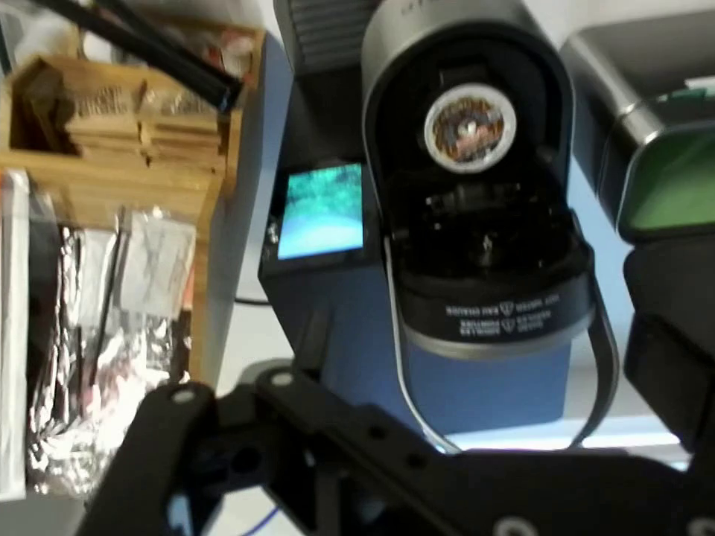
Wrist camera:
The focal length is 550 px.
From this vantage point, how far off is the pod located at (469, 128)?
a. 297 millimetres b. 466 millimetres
a. 297 millimetres
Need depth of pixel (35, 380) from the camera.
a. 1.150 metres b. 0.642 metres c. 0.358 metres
c. 0.358 metres
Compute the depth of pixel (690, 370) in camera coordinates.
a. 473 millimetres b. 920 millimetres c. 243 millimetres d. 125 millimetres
d. 125 millimetres
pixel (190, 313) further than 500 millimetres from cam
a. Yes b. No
b. No
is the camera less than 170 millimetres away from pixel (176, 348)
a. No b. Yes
a. No
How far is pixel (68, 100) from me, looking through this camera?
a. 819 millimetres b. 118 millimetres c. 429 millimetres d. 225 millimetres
c. 429 millimetres
